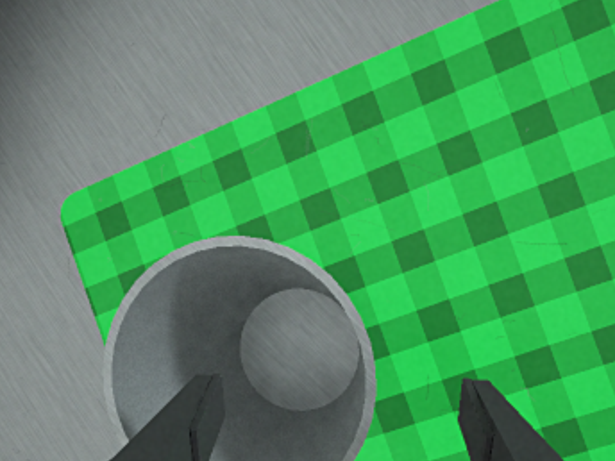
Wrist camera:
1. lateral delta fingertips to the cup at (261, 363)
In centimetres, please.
left by 3.7 cm
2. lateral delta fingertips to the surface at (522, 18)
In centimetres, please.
right by 7.3 cm
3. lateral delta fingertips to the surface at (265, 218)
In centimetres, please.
left by 3.6 cm
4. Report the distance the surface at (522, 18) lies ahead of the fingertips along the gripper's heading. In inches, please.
5.0 in
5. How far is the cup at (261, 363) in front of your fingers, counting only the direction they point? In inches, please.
3.5 in
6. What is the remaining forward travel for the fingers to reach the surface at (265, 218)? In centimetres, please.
11.5 cm
